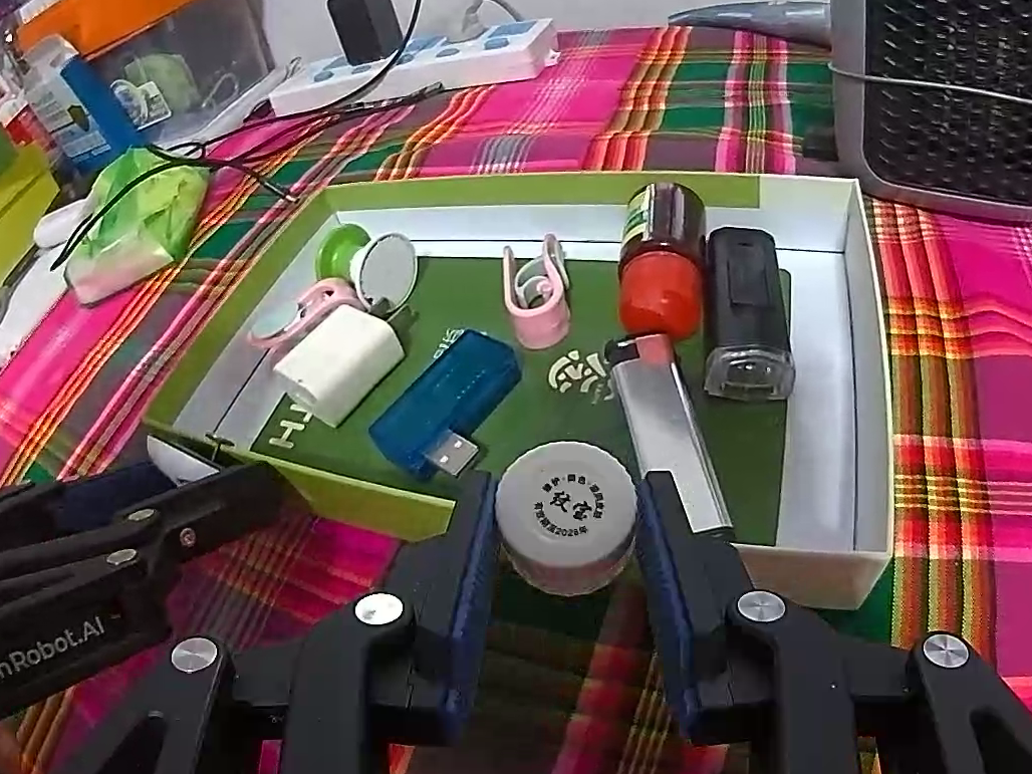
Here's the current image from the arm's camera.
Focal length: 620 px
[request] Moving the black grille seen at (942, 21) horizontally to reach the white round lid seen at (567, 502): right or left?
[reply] Left.
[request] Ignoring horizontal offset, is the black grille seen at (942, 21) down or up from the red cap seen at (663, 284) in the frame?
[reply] Up.
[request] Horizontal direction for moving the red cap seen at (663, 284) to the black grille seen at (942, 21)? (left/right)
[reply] Right.
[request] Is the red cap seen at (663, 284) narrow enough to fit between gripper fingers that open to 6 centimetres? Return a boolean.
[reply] True
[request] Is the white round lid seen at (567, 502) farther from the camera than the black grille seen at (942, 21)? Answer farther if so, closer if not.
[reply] Closer.
